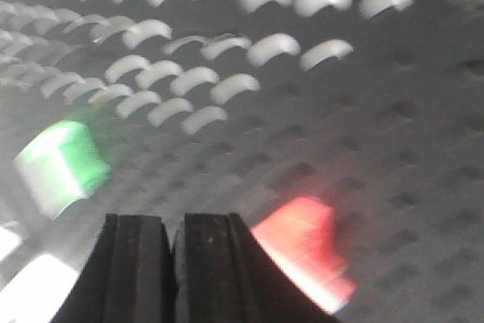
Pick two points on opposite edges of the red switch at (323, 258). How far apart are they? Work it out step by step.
Actual span ~ 4.2 cm
Opposite edges: (280, 208), (352, 292)
Span in the image = sqrt((352 - 280)**2 + (292 - 208)**2) = 111 px
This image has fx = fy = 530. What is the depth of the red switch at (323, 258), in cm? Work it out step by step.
Distance = focal length * actual span / span in the image = 530 * 4.2 / 111 = 20.1 cm
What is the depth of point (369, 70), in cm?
14.5
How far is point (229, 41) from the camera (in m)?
0.17
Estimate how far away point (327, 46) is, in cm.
14.9
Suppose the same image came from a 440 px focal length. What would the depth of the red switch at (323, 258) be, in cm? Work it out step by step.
Distance = focal length * actual span / span in the image = 440 * 4.2 / 111 = 16.6 cm
